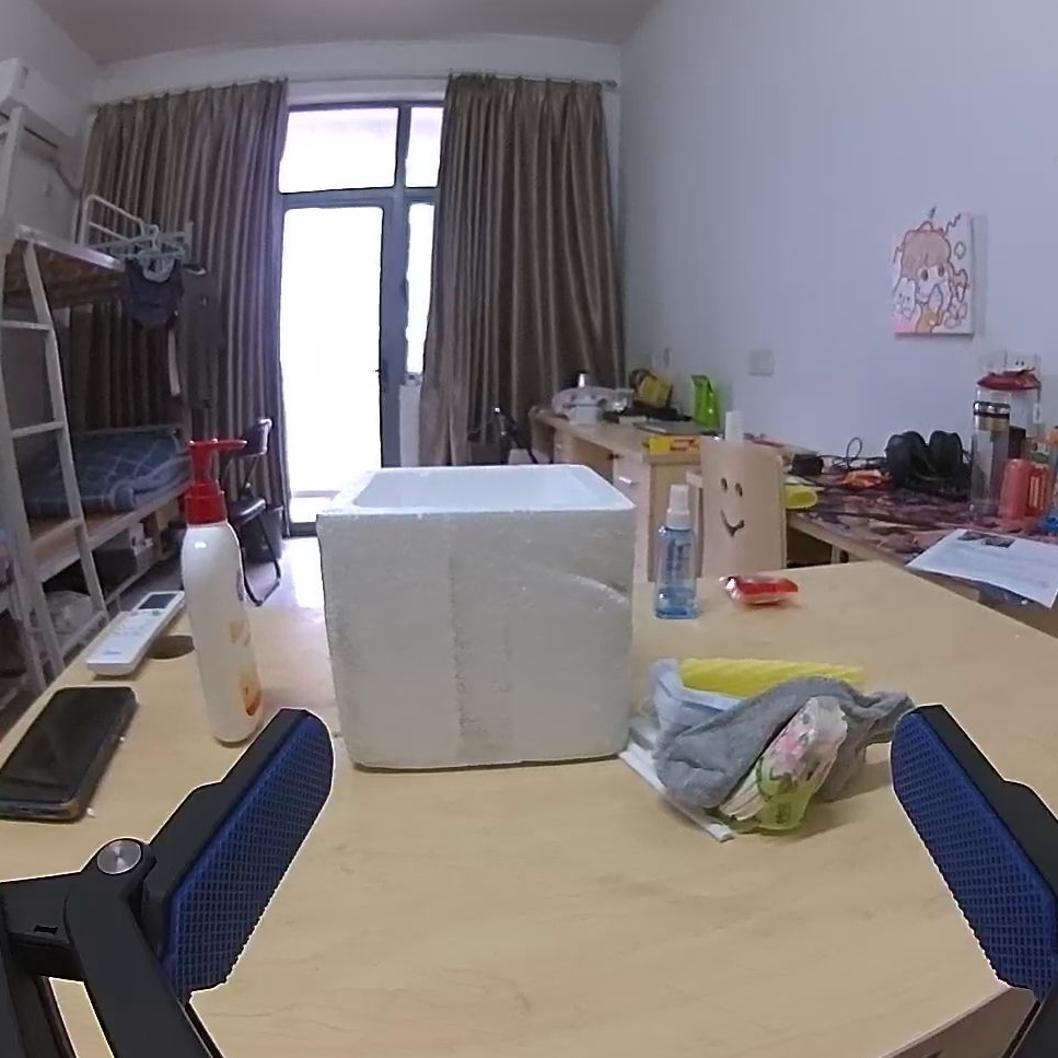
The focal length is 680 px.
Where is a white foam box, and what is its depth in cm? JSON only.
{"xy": [480, 607], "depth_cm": 36.3}
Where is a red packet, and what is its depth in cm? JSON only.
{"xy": [759, 591], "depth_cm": 67.5}
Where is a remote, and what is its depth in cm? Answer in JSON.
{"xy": [136, 629], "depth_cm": 49.8}
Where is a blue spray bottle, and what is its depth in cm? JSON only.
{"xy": [677, 558], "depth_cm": 64.2}
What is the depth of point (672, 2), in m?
2.773
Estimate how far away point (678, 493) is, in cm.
63.8
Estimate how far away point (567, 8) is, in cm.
306.8
